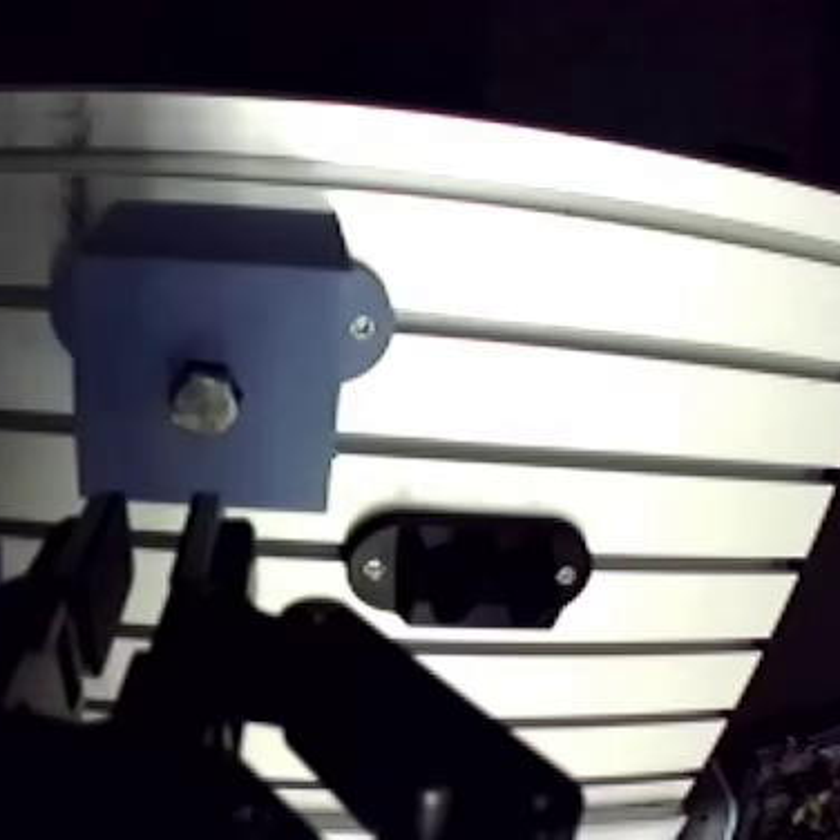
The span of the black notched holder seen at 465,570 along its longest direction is 10 centimetres.
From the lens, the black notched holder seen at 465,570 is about 33 centimetres away.
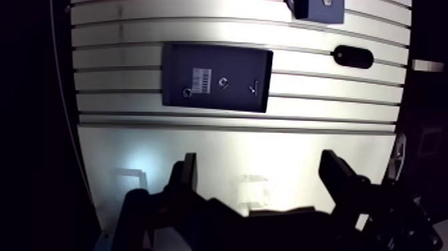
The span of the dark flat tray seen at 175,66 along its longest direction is 21 centimetres.
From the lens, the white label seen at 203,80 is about 51 centimetres away.
